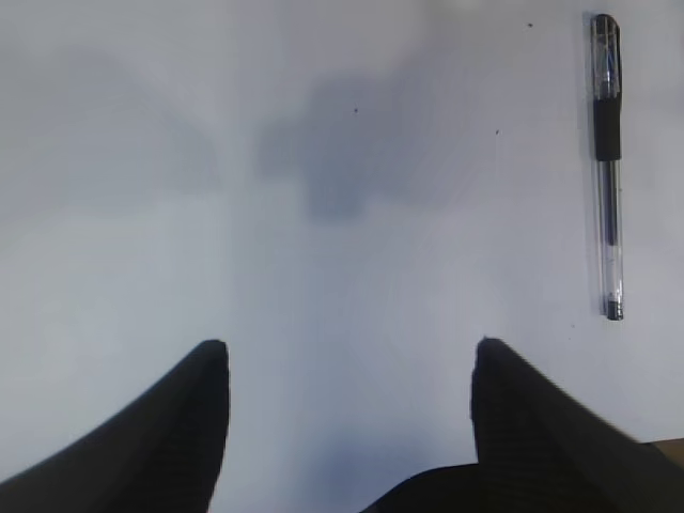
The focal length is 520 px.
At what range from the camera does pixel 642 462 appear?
0.238ft

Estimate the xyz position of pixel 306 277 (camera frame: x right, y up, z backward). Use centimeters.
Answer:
(-1.6, -1.8, -24.0)

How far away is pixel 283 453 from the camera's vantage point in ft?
0.823

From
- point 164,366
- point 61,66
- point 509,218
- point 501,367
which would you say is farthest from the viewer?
point 509,218

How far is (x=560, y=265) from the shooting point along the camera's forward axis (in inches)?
10.60

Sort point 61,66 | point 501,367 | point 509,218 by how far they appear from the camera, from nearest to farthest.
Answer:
point 501,367 < point 61,66 < point 509,218

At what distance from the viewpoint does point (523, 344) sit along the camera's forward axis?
0.271m

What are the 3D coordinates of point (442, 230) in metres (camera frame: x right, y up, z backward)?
(0.048, 0.004, -0.252)

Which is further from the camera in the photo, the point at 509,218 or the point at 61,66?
the point at 509,218

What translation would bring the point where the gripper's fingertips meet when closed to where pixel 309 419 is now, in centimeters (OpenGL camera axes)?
(-1.8, -5.4, -13.1)

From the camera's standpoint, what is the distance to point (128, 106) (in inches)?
8.39

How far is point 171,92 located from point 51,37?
47 millimetres

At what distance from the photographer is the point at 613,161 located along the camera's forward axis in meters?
0.263

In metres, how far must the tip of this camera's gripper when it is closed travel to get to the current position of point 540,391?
0.043

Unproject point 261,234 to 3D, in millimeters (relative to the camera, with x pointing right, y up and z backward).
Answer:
(-36, 2, -233)

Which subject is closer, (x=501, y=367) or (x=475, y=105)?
(x=501, y=367)

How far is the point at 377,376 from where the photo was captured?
0.256 metres

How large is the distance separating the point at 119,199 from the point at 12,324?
66 millimetres

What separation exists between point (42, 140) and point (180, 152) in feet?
0.169

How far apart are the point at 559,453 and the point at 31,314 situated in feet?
0.692

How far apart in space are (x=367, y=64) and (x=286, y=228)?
80mm

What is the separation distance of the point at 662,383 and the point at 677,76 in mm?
165

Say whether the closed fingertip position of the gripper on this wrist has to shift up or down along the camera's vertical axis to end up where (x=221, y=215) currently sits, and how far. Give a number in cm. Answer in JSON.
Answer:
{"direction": "up", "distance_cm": 4.2}

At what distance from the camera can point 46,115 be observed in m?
0.207

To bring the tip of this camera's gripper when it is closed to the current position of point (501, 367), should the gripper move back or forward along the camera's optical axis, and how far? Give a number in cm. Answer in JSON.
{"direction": "back", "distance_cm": 1.8}

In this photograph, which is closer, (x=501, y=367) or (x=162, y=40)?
(x=501, y=367)

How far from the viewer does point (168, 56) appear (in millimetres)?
214
